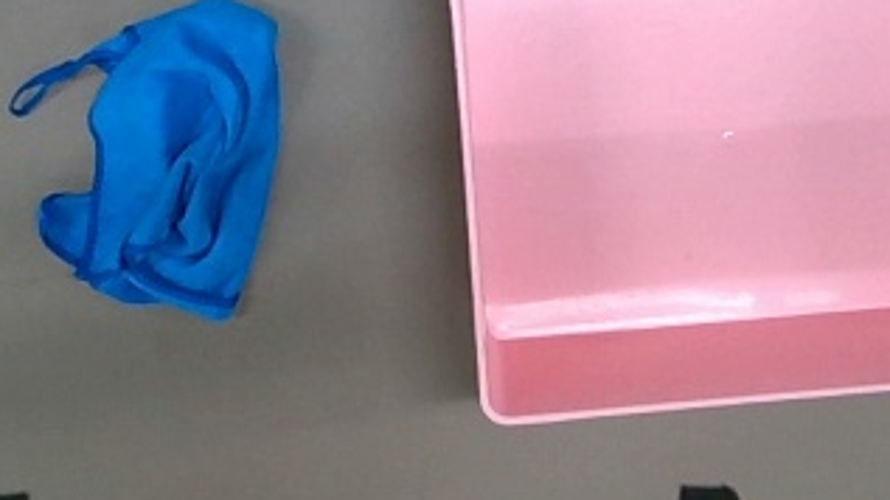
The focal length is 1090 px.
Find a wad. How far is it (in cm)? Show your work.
Position in the image: (167, 198)
Endpoints: (145, 21), (145, 304)
Size in the image = 304 - 21 = 283 px
True size ~ 16.3 cm
Distance from the camera = focal length * true size / size in the image = 1090 * 16.3 / 283 = 62.8 cm
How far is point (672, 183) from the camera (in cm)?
63.9
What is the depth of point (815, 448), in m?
0.664
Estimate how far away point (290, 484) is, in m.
0.664
